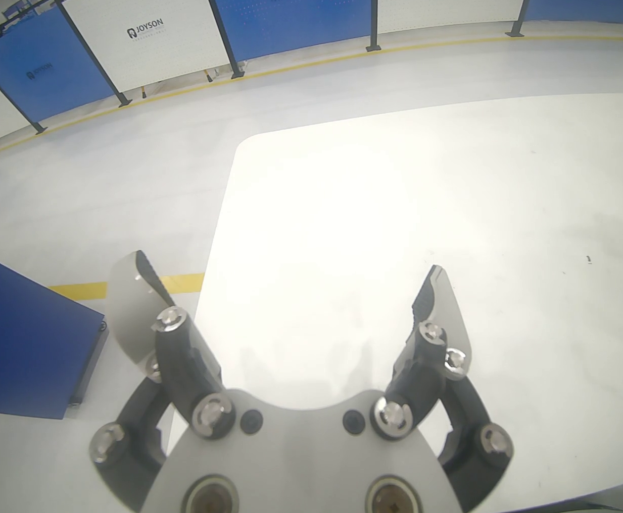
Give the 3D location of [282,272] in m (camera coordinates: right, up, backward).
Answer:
(-0.039, -0.021, -0.323)

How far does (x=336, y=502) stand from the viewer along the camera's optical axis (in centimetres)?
4.9

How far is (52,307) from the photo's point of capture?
0.83m

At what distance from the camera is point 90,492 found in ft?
2.36

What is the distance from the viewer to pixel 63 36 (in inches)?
84.28

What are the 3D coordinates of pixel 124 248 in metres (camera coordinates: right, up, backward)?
(-1.094, 0.047, -1.353)

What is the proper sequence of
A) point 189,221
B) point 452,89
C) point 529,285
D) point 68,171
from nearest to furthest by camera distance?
point 529,285
point 189,221
point 452,89
point 68,171

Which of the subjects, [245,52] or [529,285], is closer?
[529,285]

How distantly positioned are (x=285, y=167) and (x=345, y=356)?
34.5 cm

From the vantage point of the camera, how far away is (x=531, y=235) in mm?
297

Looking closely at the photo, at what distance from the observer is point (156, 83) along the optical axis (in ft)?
9.24

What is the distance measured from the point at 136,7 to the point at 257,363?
11.376 ft

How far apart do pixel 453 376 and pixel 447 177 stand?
0.38 m

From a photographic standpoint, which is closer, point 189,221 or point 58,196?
point 189,221

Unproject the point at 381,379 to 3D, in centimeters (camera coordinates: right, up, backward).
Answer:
(6.9, -12.1, -23.7)

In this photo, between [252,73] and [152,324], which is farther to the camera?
[252,73]

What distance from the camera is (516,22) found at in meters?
2.11

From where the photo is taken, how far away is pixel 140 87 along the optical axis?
2781 millimetres

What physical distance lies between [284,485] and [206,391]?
1.30 inches

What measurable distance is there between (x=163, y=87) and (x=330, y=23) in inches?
81.36

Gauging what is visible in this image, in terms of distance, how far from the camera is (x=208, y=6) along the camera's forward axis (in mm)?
2081

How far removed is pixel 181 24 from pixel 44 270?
256.3cm

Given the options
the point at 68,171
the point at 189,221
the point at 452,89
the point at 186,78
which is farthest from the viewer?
the point at 186,78
